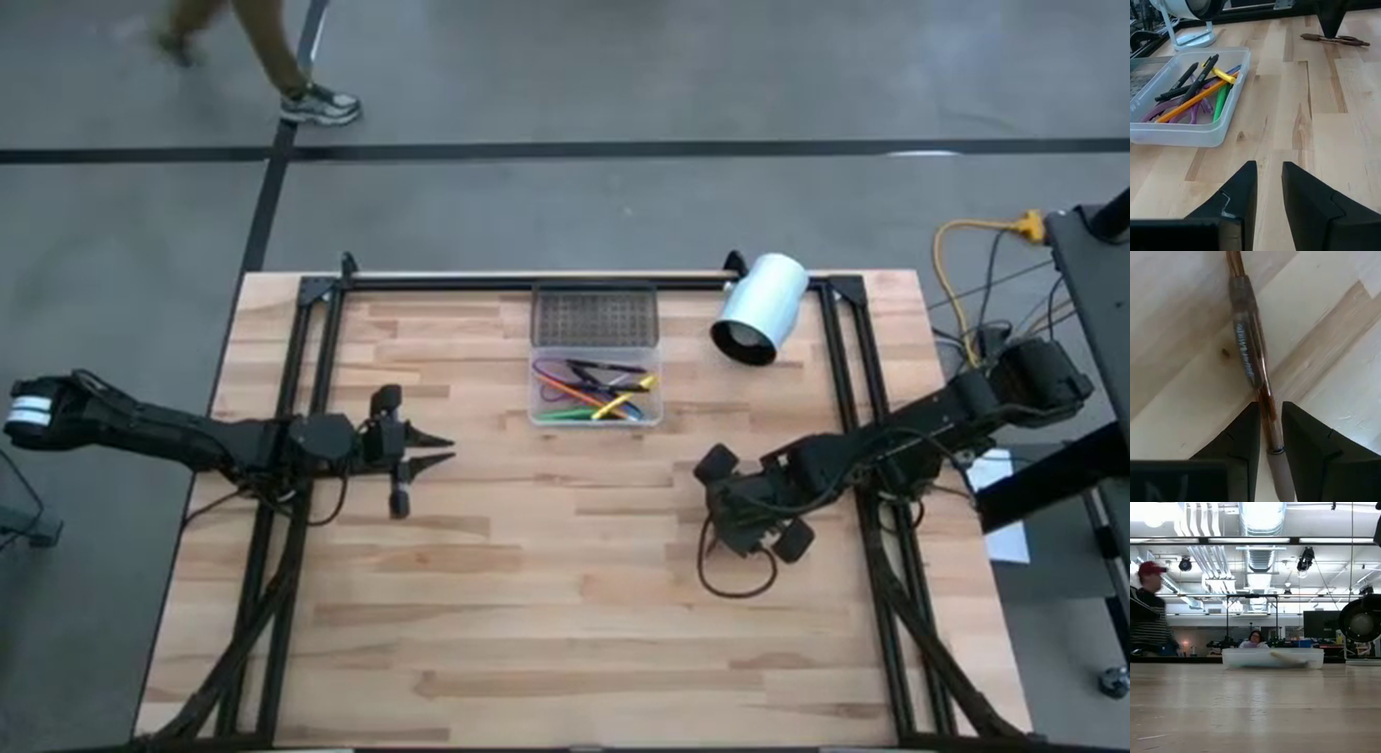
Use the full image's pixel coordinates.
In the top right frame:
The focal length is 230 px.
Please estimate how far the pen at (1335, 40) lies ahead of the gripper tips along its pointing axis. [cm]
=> 38.1cm
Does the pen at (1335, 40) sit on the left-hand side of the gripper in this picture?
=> no
